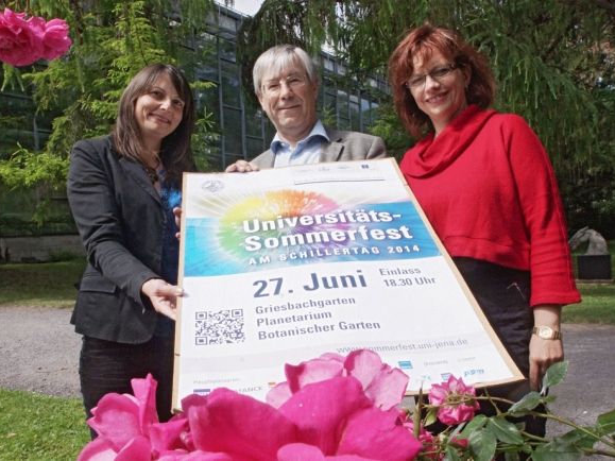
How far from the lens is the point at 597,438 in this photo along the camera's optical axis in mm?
684

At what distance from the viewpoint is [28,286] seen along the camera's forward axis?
53.4ft

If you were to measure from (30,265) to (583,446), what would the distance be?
76.1 ft

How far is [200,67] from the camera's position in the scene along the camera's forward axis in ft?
47.9

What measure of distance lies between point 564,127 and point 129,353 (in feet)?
23.1

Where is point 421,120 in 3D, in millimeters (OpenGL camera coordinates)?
(383, 370, -2402)

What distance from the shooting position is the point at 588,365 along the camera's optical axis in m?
7.06

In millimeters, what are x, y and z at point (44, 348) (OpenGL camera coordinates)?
(-3167, -1424, -8624)

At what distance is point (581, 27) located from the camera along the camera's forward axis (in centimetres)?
873

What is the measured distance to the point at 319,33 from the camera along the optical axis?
25.2ft

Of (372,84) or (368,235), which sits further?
(372,84)

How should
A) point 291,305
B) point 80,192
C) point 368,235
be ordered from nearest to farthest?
point 291,305 < point 368,235 < point 80,192

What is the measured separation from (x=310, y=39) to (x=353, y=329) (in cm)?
698

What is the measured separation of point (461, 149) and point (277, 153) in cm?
68

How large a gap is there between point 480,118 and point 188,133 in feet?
3.52

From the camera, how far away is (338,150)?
7.65 ft

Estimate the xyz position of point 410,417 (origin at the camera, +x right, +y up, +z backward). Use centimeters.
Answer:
(10, -19, -72)

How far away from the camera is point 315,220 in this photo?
58.0 inches

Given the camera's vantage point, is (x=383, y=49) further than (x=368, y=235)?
Yes

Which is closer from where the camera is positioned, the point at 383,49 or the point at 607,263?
the point at 383,49

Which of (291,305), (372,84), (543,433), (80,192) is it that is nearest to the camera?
(291,305)

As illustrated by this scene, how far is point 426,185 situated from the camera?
2.07 meters

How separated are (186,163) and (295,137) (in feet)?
1.39
